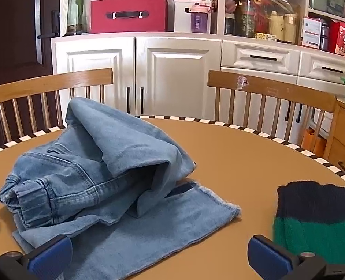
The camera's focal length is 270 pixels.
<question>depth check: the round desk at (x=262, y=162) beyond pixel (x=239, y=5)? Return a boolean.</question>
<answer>false</answer>
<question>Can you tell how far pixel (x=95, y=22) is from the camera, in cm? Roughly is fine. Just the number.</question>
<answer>129</answer>
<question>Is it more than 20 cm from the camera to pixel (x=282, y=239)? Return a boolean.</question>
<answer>true</answer>
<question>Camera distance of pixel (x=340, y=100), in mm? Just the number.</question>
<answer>996</answer>
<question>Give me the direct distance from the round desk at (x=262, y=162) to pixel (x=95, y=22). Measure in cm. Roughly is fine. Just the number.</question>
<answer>115</answer>
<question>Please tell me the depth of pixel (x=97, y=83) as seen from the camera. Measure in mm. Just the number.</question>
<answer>938</answer>
